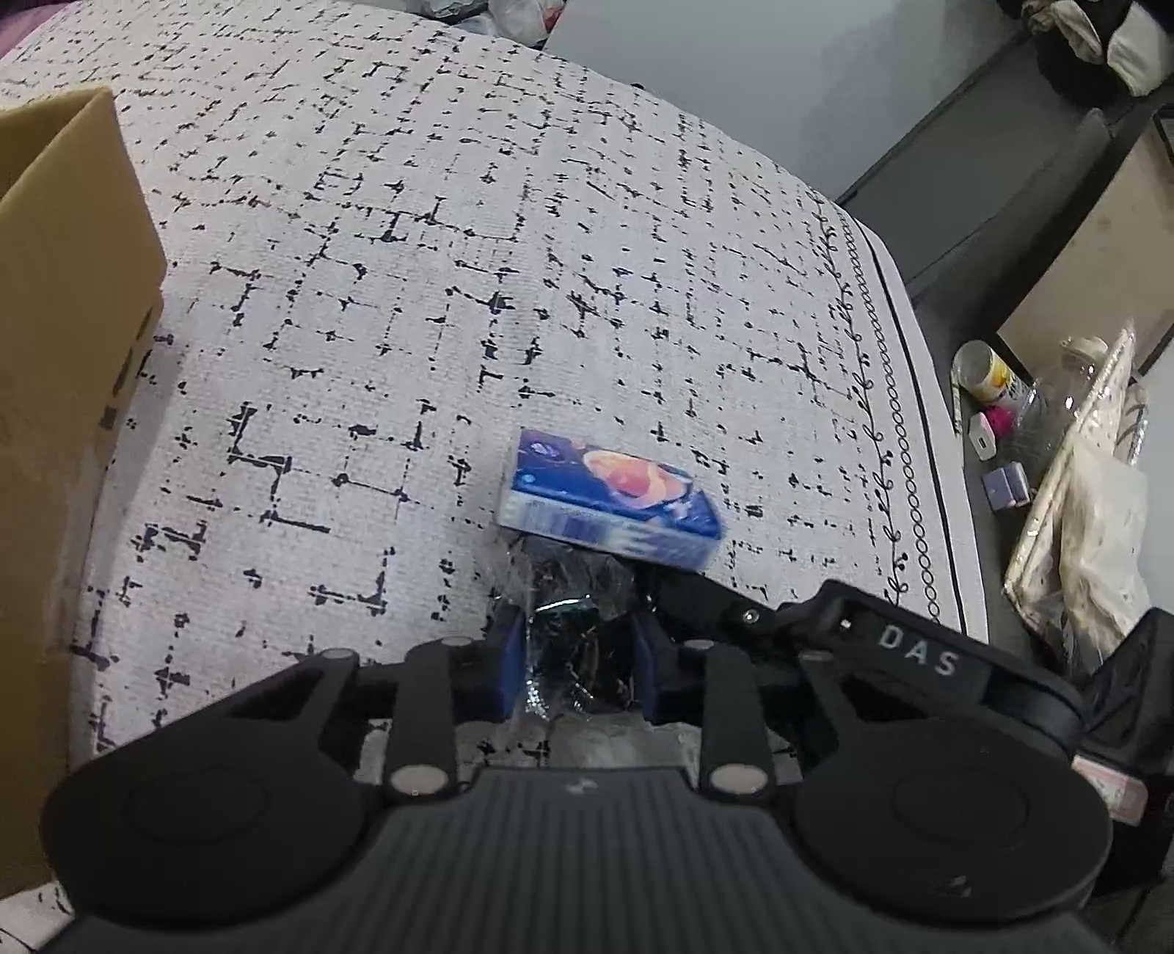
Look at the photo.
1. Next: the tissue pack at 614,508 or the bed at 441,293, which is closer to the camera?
tissue pack
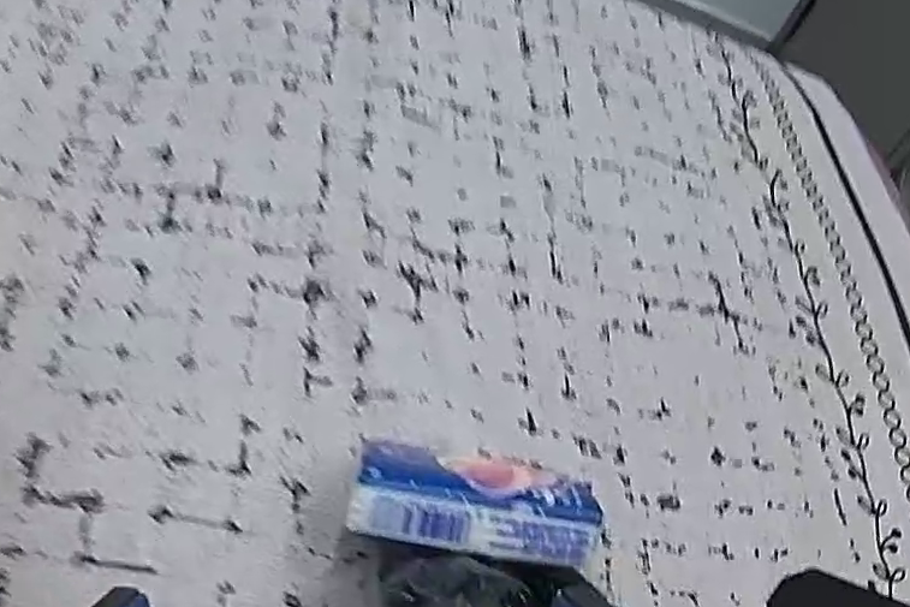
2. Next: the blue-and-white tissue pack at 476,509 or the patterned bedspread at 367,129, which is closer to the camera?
blue-and-white tissue pack
